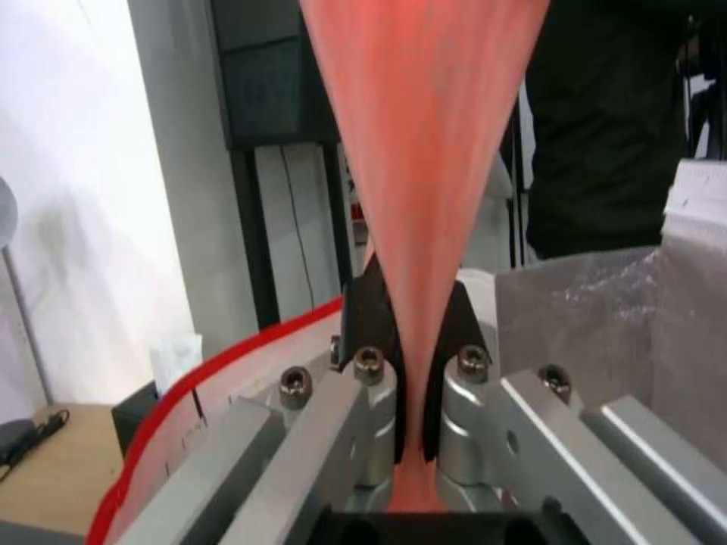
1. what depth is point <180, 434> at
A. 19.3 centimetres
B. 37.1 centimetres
A
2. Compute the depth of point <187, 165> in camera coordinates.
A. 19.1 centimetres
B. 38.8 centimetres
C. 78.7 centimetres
C
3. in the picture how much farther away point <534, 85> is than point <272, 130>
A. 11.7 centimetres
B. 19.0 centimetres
A
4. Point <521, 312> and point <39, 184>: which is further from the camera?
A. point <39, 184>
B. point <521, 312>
A
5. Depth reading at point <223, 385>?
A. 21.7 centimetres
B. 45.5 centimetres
A
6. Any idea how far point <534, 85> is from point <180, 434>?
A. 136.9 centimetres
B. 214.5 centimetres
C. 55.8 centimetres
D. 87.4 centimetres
D
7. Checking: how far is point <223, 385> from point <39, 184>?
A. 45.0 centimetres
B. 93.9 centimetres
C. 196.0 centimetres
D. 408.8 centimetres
B
